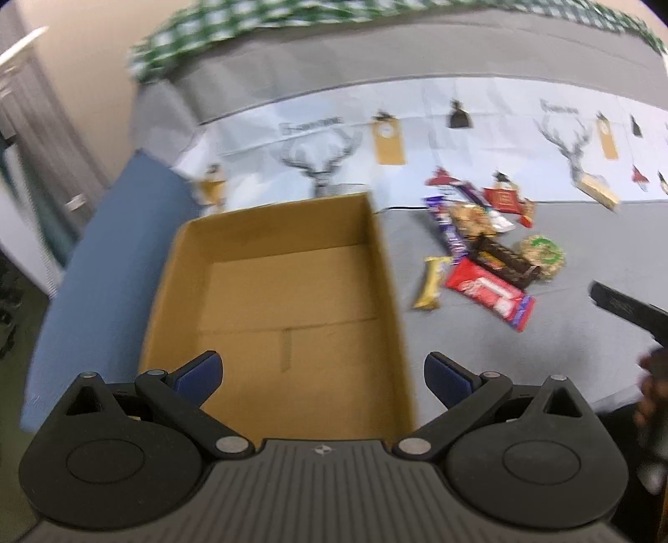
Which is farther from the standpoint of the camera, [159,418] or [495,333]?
[495,333]

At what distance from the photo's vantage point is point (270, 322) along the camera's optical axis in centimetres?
42.8

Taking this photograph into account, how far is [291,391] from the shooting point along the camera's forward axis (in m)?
0.362

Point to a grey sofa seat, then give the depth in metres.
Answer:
(479,359), 0.365 metres

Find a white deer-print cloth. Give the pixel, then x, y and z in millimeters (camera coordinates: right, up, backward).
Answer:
(493,129), at (362, 323, -543)

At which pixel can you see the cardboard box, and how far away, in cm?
(288, 292), 45.2 cm

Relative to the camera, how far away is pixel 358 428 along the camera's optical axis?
0.321 m

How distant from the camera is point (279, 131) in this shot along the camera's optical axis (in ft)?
1.955

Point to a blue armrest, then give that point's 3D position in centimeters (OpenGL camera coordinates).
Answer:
[99, 267], at (-34.2, 1.8, -38.0)

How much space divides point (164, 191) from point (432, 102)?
1.865 feet

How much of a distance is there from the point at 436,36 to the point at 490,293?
20.69 inches

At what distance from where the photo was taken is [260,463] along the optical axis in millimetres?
53

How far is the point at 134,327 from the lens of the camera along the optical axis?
1.182ft

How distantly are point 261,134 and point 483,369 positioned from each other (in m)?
0.593

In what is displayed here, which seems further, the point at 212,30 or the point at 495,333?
the point at 212,30

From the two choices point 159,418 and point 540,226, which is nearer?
point 159,418

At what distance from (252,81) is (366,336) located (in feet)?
1.765

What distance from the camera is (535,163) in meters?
0.533

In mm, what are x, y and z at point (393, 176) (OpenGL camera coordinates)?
(138, 209, -597)

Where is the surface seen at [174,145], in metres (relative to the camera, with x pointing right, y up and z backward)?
(-0.313, 0.277, -0.548)

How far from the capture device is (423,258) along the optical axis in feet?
1.573

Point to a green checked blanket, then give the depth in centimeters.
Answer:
(200, 37), 44.3 centimeters
